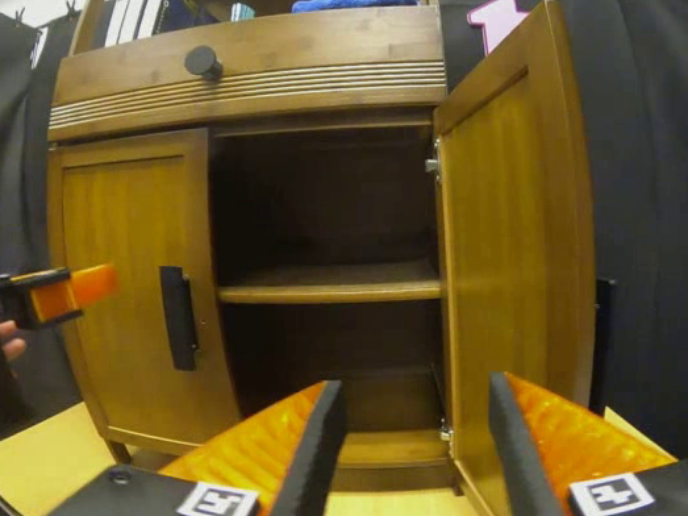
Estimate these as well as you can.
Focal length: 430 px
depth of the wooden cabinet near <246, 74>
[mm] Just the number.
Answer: 457
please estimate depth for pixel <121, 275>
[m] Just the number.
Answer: 0.518
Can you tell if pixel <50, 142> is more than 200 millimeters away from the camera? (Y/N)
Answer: Y
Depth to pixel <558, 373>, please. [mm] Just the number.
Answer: 192
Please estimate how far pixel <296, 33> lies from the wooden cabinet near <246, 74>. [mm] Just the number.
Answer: 85
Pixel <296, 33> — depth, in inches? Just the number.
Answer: 17.6
